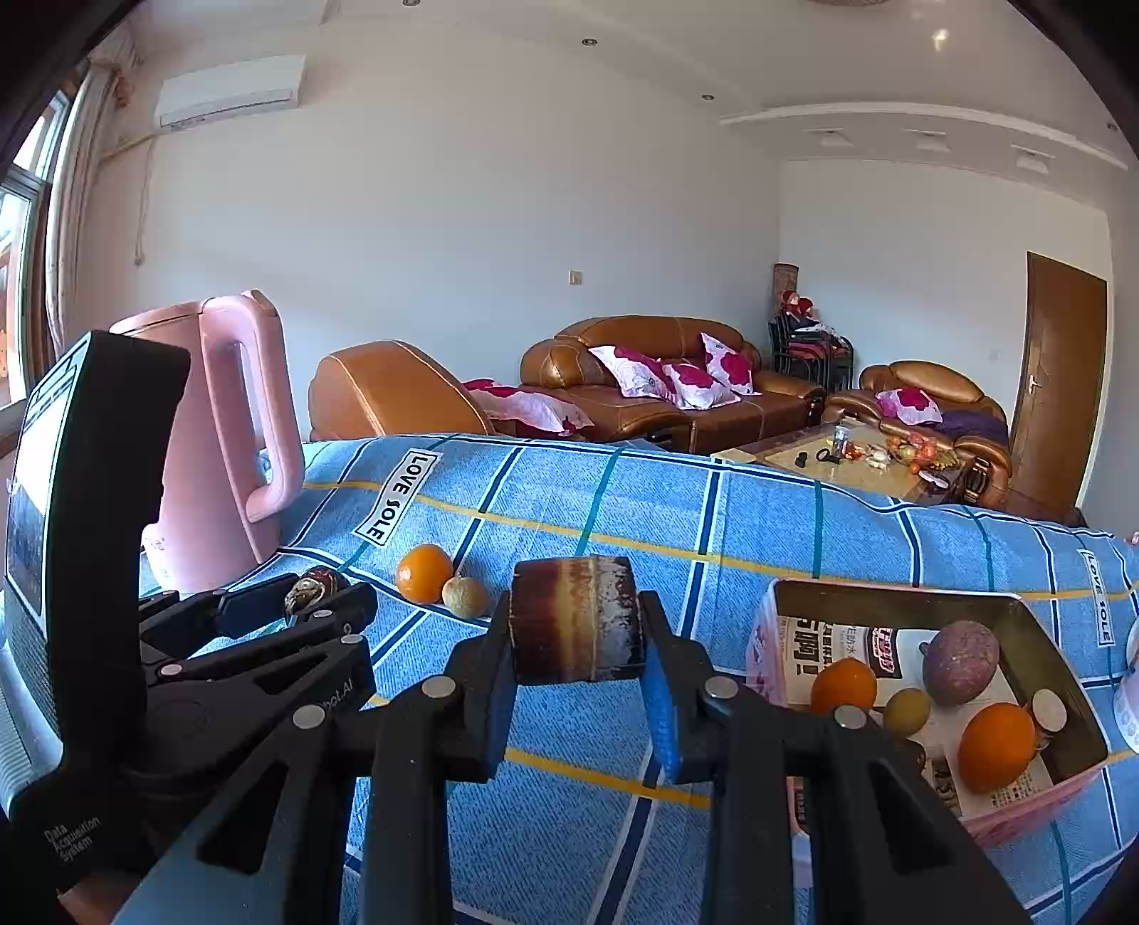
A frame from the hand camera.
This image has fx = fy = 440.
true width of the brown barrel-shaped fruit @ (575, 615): 1.2 in.
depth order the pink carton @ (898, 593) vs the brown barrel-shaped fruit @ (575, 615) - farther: The pink carton.
